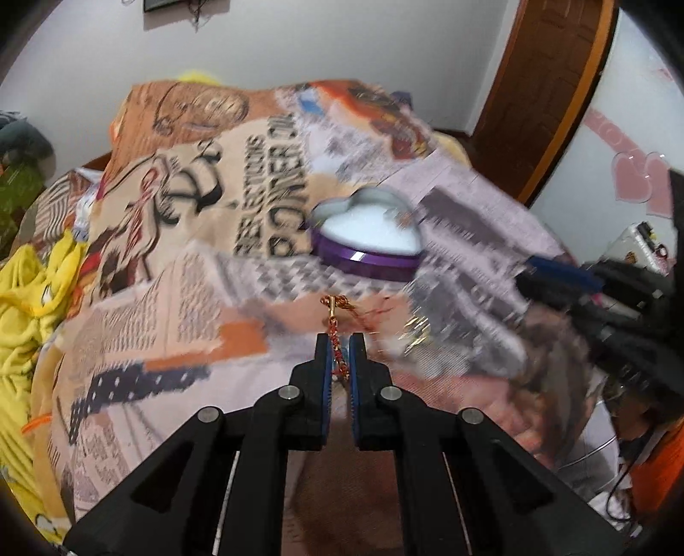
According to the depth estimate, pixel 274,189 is twenty-six centimetres from the camera.
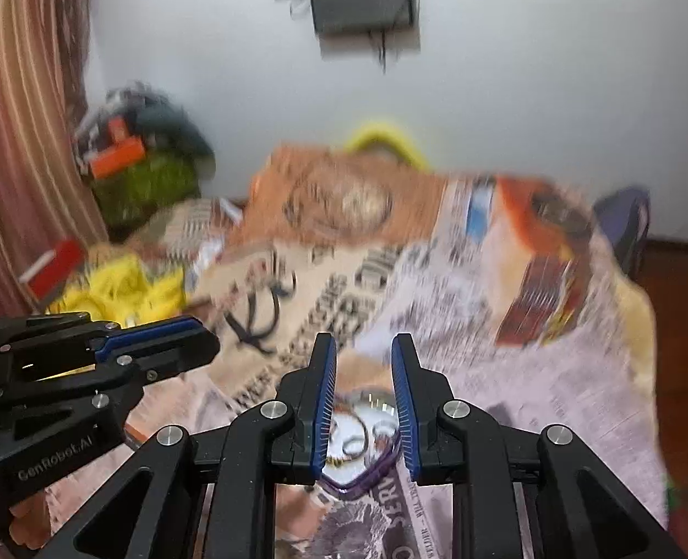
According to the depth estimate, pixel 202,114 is one hundred forty-nine centimetres from the camera.
